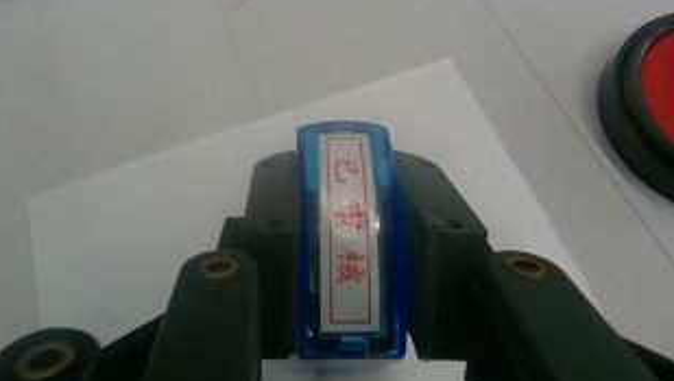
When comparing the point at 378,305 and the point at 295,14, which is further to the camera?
the point at 295,14

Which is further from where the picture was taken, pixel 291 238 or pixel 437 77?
pixel 437 77

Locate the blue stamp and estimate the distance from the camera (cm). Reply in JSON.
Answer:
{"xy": [347, 238], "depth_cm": 8.1}

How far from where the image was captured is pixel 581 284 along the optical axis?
13.8cm

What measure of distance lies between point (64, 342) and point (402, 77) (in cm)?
13.3

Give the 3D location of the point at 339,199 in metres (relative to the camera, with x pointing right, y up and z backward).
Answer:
(0.000, -0.001, -0.083)

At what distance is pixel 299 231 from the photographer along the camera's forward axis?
0.082 meters

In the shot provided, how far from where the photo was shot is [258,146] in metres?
0.153

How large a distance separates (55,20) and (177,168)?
0.281 feet

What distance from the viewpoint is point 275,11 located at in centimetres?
17.4

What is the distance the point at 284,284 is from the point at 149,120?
0.105 metres

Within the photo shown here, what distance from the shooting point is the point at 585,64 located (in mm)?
166

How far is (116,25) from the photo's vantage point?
0.171 m

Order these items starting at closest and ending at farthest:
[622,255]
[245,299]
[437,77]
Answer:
[245,299] < [622,255] < [437,77]

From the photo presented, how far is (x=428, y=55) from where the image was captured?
167 mm

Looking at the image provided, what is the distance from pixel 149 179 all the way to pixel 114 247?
0.024 meters

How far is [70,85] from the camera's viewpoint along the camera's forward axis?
0.161 m

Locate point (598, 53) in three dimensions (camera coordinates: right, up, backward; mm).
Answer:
(90, 47, -167)
